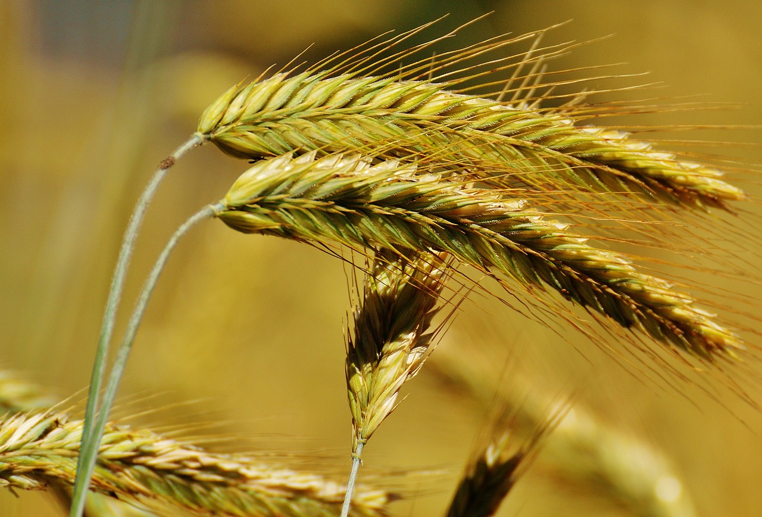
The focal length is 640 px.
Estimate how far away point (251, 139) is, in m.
0.12
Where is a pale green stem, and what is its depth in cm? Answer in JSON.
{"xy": [118, 288], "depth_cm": 10.4}
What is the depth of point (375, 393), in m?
0.12
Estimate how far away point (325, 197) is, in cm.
11.1
